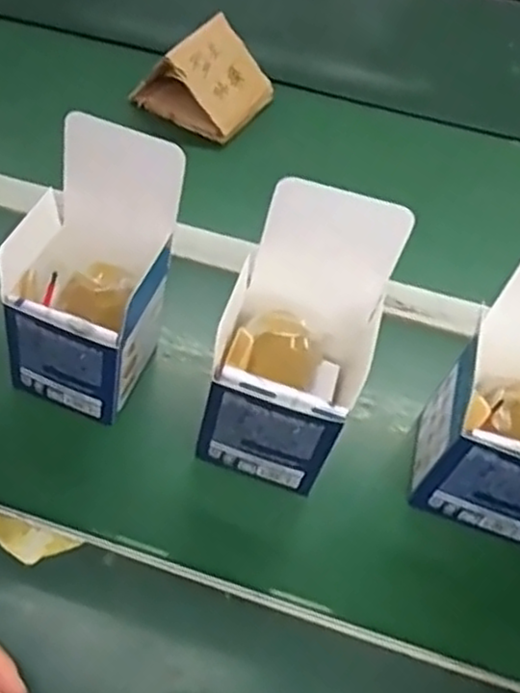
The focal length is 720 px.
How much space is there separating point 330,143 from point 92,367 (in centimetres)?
41.8

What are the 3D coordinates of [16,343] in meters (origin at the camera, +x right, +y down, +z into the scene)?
(-0.164, -0.003, 0.468)

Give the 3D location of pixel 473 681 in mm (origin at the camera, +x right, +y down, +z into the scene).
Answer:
(116, 186, 441)

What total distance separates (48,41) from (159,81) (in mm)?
193

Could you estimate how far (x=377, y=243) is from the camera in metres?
0.430

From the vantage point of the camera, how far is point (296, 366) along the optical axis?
46.9cm

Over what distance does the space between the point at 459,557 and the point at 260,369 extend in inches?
8.38

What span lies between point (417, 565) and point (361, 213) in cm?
26.8

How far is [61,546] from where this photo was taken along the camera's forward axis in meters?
0.438

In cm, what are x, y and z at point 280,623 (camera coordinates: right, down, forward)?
(0.9, 16.1, 44.1)

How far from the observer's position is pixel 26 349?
46.6 cm

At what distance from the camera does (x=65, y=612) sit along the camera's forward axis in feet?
1.382

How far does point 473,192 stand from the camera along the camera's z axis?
76.8 centimetres

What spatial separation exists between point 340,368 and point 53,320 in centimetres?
20.0

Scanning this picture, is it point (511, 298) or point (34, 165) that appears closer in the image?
point (511, 298)

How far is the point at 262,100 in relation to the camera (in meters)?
0.752

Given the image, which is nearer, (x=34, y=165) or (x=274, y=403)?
(x=274, y=403)

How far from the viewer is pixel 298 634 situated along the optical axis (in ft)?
1.437

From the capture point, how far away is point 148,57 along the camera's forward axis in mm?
801

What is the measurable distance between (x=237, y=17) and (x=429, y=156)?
67.2cm
